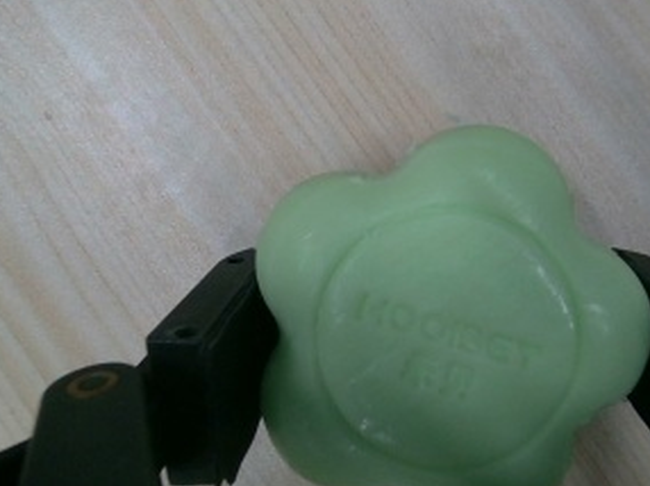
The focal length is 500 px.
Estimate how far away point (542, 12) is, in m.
0.102
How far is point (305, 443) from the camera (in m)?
0.070
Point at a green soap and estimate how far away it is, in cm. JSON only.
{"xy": [464, 319], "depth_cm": 6.5}
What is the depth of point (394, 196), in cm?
6.8
